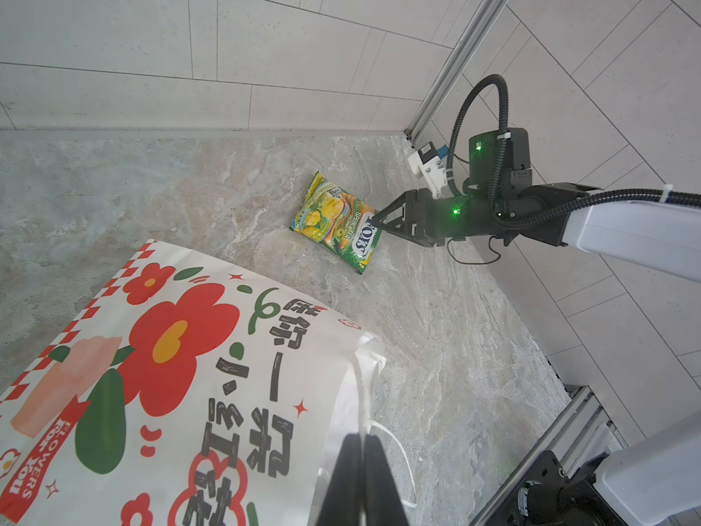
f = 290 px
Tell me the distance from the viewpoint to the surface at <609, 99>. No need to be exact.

0.50 m

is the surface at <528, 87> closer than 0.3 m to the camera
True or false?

False

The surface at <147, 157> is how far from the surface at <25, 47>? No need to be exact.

0.15 m

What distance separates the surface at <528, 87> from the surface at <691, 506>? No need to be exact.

0.65 m

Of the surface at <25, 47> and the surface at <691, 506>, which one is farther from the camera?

The surface at <25, 47>

